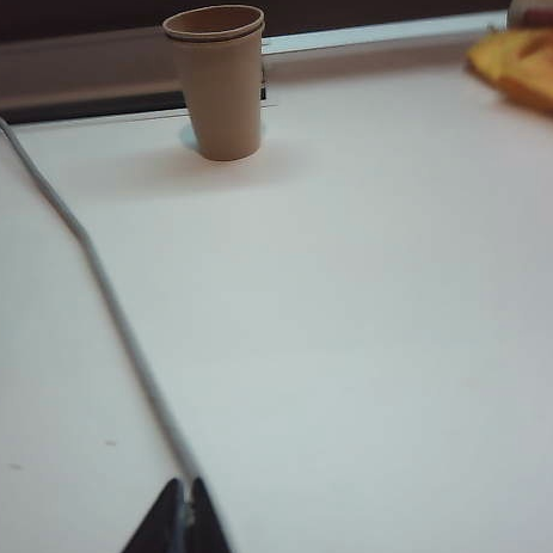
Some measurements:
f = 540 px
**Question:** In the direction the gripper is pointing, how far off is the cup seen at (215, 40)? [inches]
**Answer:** 13.4

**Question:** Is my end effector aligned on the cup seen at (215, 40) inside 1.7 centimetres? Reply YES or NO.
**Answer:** NO

